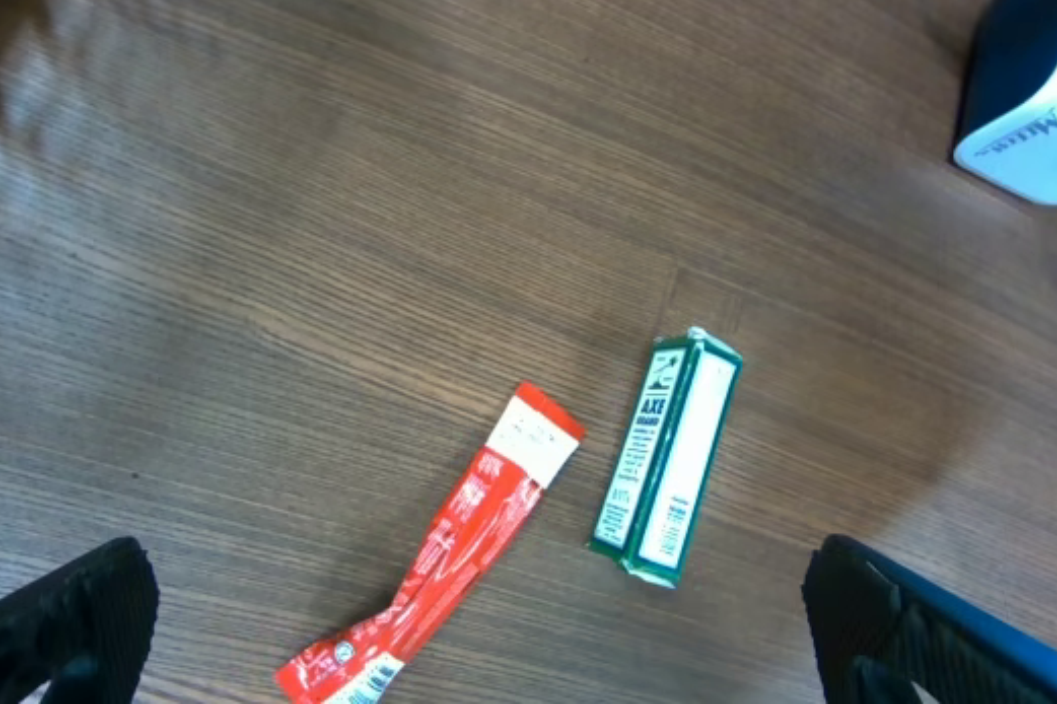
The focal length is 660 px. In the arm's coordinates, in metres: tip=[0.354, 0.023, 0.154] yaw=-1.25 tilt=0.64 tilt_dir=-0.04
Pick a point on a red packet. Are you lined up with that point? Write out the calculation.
Red packet: at (443, 560)
Spot straight below the gripper: (368, 483)
Error right in the image ≈ 0.028 m
Error up in the image ≈ -0.028 m
Image right, in the arm's axes = (cos(yaw), sin(yaw)) = (cos(-1.25), sin(-1.25)) = (0.315, -0.949)
Image up, in the arm's axes = (-sin(yaw), cos(yaw)) = (0.949, 0.315)
Move = error right × image right + error up × image up = 0.028 × (0.315, -0.949) + (-0.028) × (0.949, 0.315) = (-0.018, -0.035) m
New position = tip + move = (0.354, 0.023) + (-0.018, -0.035) = (0.336, -0.012) m
Distance to move = √((-0.018)² + (-0.035)²) = 0.039 m
Lined up (within 0.02 m)? 0.039 ≥ 0.02, so no
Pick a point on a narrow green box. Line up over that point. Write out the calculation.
Narrow green box: at (666, 461)
Spot straight below the gripper: (368, 483)
Error right in the image ≈ 0.111 m
Error up in the image ≈ 0.010 m
Image right, in the arm's axes = (cos(yaw), sin(yaw)) = (cos(-1.25), sin(-1.25)) = (0.315, -0.949)
Image up, in the arm's axes = (-sin(yaw), cos(yaw)) = (0.949, 0.315)
Move = error right × image right + error up × image up = 0.111 × (0.315, -0.949) + 0.010 × (0.949, 0.315) = (0.044, -0.102) m
New position = tip + move = (0.354, 0.023) + (0.044, -0.102) = (0.398, -0.079) m
Distance to move = √(0.044² + (-0.102)²) = 0.111 m
Lined up before the move (within 0.02 m)? 0.111 ≥ 0.02, so no
